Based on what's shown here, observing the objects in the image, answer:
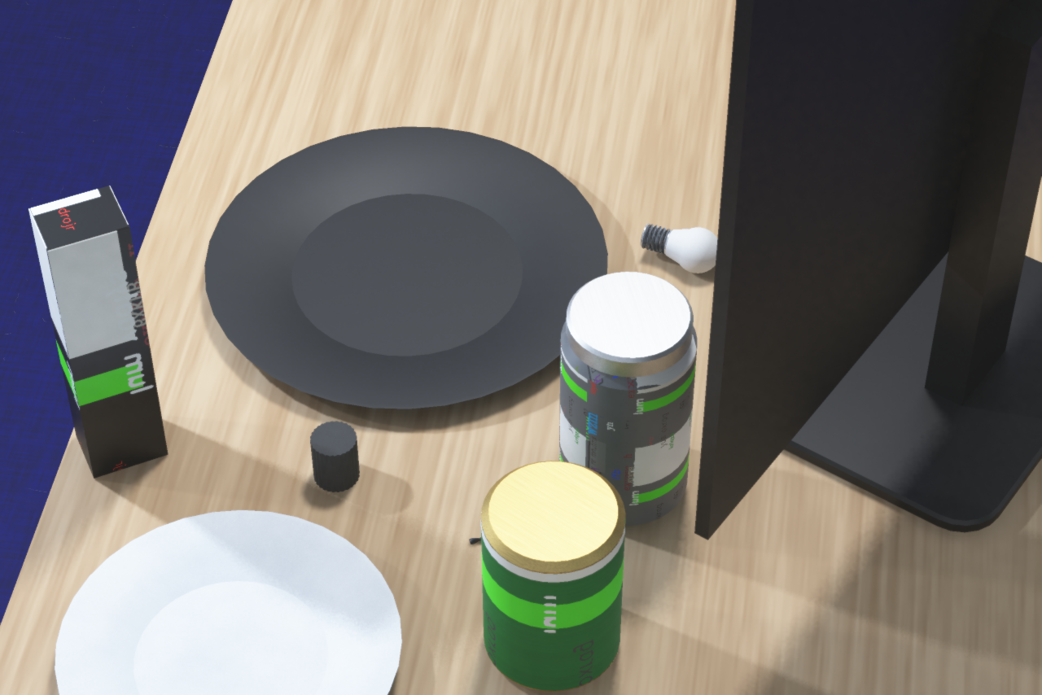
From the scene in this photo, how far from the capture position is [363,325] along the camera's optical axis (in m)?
1.456

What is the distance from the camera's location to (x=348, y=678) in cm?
126.7

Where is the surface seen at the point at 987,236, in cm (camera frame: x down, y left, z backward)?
(-6.1, -25.5, -130.4)

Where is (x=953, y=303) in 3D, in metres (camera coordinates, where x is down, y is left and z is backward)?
(-0.025, -0.245, -1.352)

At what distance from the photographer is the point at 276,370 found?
4.644 feet

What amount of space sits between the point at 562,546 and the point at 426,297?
0.311 m

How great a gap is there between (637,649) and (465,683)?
95mm

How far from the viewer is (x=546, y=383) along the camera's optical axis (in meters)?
1.428

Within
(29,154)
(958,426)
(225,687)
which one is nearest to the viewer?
(225,687)

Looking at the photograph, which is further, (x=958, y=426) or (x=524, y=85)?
(x=524, y=85)

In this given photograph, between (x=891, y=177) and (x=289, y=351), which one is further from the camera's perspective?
(x=289, y=351)

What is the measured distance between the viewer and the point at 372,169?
1544 millimetres

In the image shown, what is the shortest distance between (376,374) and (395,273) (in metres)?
0.092

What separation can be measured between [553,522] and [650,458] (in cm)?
11.2

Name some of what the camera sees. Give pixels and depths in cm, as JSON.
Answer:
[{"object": "box", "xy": [100, 329], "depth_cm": 129.8}, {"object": "jar", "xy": [629, 389], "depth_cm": 126.2}]

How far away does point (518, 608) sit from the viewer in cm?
122.4

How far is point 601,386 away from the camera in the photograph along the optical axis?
126.5 cm

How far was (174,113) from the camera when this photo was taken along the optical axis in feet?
8.688
